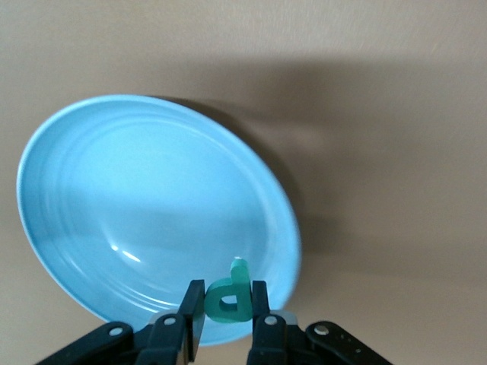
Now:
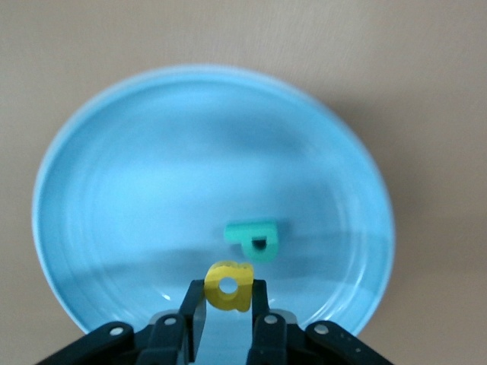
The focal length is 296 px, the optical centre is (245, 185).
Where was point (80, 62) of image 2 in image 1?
[70, 63]
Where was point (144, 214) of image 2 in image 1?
[107, 195]
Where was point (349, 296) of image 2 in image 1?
hidden
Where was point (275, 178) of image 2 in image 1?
[214, 193]
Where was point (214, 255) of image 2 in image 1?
[159, 239]
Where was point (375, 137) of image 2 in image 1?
[303, 179]
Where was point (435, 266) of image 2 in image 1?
[335, 289]
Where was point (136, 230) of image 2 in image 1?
[100, 205]
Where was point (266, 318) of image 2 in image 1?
on the gripper
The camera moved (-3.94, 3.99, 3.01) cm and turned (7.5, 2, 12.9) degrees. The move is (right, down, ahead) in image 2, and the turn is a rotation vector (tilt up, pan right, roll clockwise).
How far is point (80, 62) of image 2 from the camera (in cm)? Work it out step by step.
Same point in image 1: (70, 63)
Lens distortion: small
Without the rotation = (70, 63) rotated by (-7.5, -2, -12.9) degrees = (44, 146)
Parallax in y = 146 − 62 = 84 px
Pixels from centre = 146 − 185 = -39 px
Depth = (focal length × move down − pixels from centre × move ahead) / parallax = (296 × 3.99 − (-39) × 3.01) / 84 = (1181.04 − (-117.39)) / 84 = 1298.43 / 84 = 15.5 cm
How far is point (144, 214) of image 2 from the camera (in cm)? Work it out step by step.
Same point in image 1: (107, 195)
Lens distortion: small
Without the rotation = (107, 195) rotated by (-7.5, -2, -12.9) degrees = (102, 268)
Parallax in y = 268 − 214 = 54 px
Pixels from centre = 268 − 185 = 83 px
Depth = (focal length × move down − pixels from centre × move ahead) / parallax = (296 × 3.99 − 83 × 3.01) / 54 = (1181.04 − 249.83) / 54 = 931.21 / 54 = 17.2 cm
